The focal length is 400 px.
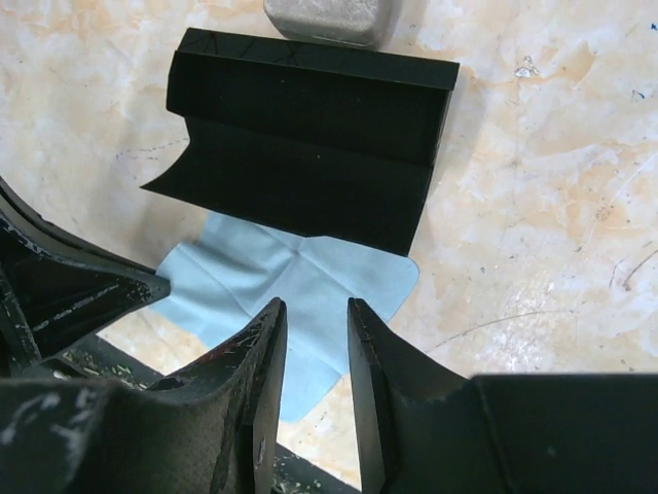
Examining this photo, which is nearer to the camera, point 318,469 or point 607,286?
point 607,286

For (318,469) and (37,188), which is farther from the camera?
(37,188)

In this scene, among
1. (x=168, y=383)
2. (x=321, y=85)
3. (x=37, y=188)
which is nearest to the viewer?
(x=168, y=383)

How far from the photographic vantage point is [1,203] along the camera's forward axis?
0.569ft

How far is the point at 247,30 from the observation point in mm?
257

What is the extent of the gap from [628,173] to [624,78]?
4.9 centimetres

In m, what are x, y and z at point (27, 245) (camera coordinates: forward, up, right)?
(0.184, 0.002, -0.139)

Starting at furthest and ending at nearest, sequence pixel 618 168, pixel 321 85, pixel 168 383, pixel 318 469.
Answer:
pixel 318 469
pixel 321 85
pixel 618 168
pixel 168 383

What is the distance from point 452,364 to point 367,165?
12.6 centimetres

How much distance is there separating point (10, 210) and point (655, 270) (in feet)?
1.032

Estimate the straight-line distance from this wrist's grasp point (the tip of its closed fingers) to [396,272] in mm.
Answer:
100

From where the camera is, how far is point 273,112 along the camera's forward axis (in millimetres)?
251

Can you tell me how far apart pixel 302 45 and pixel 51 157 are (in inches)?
8.34

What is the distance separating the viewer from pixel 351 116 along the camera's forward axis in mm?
240

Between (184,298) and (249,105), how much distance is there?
13.5 centimetres

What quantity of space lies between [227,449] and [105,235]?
27.0cm

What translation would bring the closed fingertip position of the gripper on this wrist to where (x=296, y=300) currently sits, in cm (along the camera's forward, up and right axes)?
(10.5, -1.1, -1.7)

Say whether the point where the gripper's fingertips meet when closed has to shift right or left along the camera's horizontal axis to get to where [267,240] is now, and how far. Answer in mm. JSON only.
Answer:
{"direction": "left", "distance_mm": 35}

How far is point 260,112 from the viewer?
0.253m

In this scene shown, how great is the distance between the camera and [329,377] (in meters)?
0.251

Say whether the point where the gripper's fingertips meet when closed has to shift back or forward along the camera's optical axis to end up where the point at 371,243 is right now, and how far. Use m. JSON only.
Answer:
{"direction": "forward", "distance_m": 0.063}

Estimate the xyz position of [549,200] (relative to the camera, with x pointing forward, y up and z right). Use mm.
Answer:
(218, 27, 120)

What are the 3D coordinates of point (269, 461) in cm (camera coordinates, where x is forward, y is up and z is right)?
(11.4, -6.0, -1.7)

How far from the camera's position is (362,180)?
9.20 inches

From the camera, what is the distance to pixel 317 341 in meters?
0.252

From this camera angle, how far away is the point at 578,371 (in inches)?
8.56

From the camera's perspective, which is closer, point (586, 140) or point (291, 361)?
point (586, 140)
